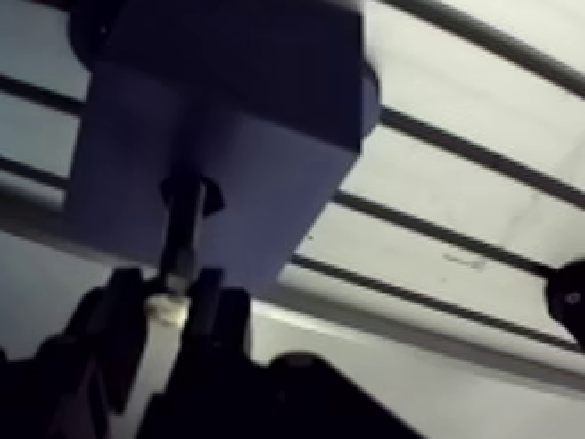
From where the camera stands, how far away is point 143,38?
0.18 m

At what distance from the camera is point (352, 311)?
361 millimetres

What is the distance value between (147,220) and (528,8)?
0.477 ft

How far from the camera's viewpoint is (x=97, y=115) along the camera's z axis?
0.18m

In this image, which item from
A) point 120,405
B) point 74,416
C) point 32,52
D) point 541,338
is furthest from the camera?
point 541,338

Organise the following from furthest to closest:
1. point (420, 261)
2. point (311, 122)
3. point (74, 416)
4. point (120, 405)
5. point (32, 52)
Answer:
point (420, 261), point (32, 52), point (311, 122), point (120, 405), point (74, 416)

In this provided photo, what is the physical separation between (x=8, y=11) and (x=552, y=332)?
0.32m

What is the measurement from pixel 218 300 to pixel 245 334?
1.3 cm

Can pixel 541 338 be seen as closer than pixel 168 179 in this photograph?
No

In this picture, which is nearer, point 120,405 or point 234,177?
point 120,405

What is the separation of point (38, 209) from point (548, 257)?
9.82 inches

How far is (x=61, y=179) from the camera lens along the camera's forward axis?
31.1 centimetres

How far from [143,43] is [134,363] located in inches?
3.28

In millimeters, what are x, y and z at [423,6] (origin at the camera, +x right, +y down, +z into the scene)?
(46, -74, 227)

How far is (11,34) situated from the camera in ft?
0.80

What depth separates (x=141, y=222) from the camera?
0.21 m

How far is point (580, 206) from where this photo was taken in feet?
0.95

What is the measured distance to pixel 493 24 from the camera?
223mm

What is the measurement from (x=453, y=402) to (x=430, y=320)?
7.8 cm

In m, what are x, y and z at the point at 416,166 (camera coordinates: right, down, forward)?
(0.051, -0.022, 0.279)

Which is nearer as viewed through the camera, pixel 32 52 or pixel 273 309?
pixel 32 52

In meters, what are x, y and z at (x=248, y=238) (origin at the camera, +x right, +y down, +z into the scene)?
(-0.014, 0.006, 0.212)

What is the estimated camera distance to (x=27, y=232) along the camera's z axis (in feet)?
1.04
